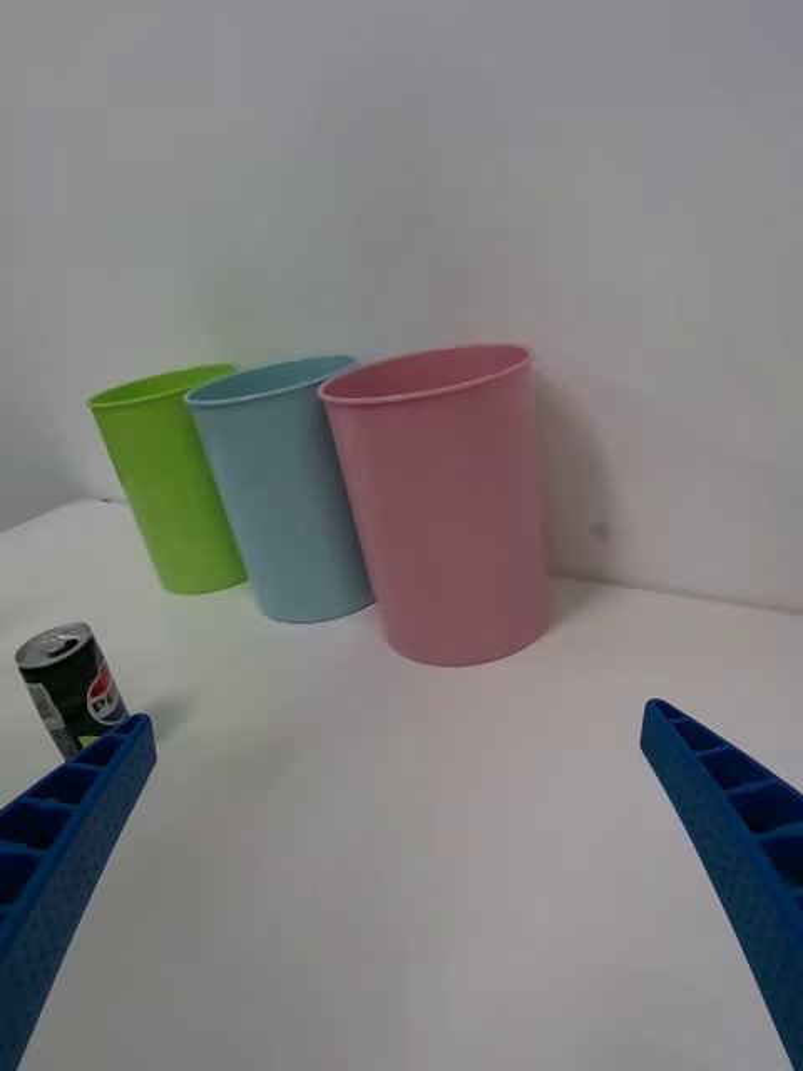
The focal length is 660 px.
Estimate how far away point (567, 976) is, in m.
0.297
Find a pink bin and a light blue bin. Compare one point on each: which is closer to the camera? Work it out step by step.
Pink bin: at (444, 489), depth ≈ 45.5 cm
Light blue bin: at (271, 452), depth ≈ 54.8 cm
Comparison: 45.5 < 54.8
Closer: pink bin
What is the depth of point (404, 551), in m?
0.488
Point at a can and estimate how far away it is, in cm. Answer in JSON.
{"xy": [67, 678], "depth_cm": 45.4}
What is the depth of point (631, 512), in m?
0.555
